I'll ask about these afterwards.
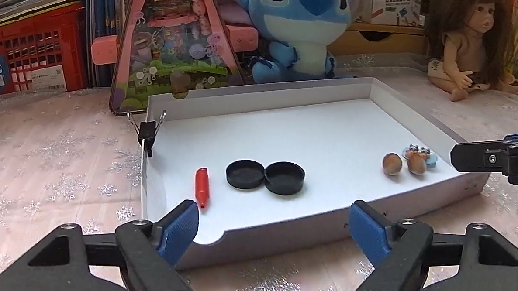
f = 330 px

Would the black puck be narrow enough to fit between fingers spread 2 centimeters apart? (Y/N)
N.
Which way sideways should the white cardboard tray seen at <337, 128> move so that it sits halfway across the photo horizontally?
Left.
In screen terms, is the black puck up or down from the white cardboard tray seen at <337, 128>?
Down.
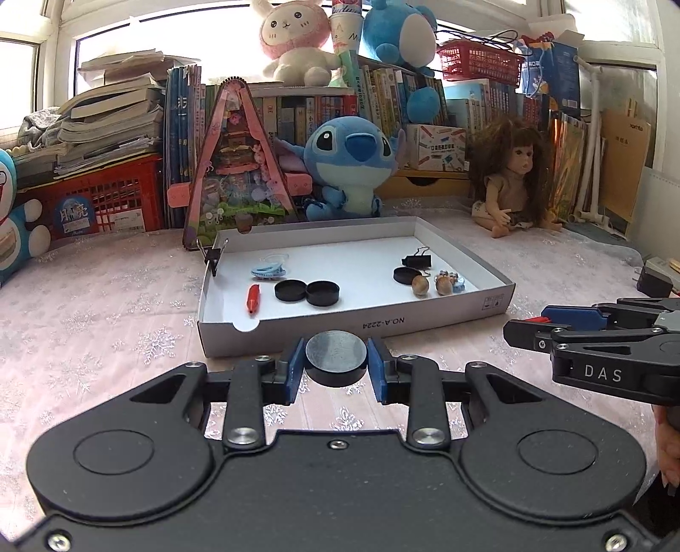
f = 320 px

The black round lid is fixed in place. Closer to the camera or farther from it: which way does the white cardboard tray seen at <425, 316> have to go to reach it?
Closer.
